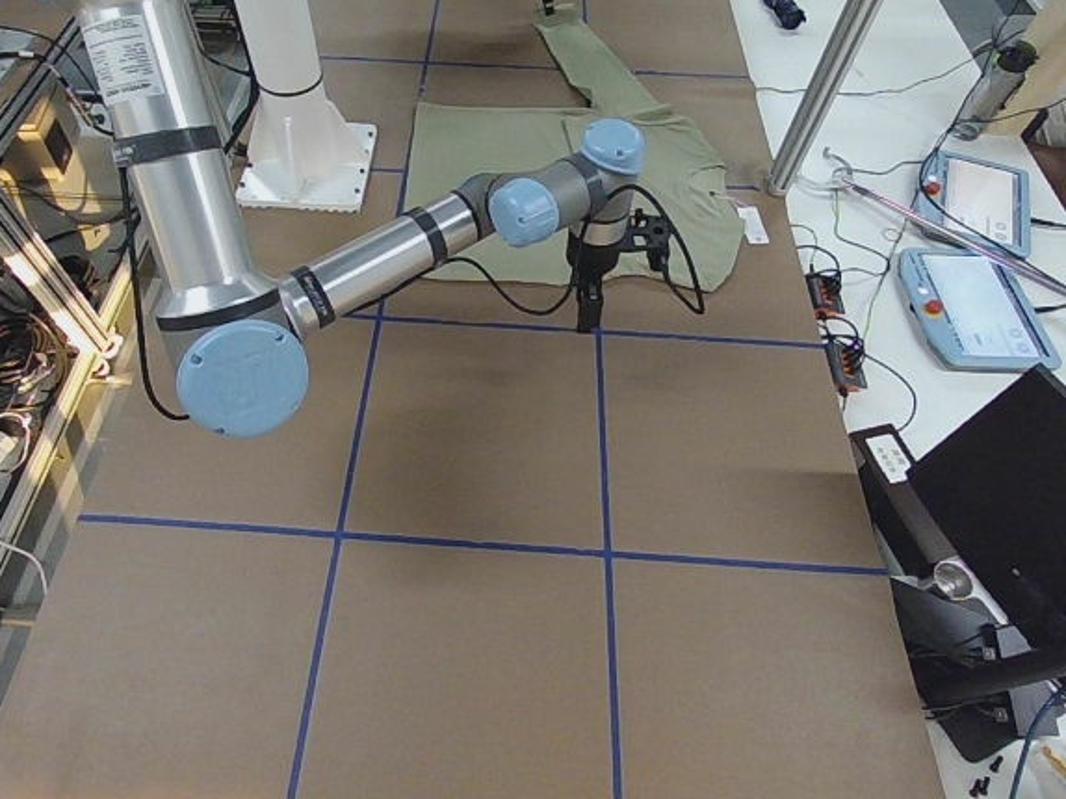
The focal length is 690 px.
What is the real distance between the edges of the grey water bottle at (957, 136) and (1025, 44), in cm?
22.7
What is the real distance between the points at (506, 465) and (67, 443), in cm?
155.3
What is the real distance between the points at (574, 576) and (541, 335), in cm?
42.6
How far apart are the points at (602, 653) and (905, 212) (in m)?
1.233
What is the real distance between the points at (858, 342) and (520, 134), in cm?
81.7
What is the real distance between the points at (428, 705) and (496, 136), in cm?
114.4
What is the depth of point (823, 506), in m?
1.046
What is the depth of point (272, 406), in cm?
64.5
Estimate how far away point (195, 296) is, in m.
0.615
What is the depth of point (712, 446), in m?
1.104
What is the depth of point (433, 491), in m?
1.060
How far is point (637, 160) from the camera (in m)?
0.799
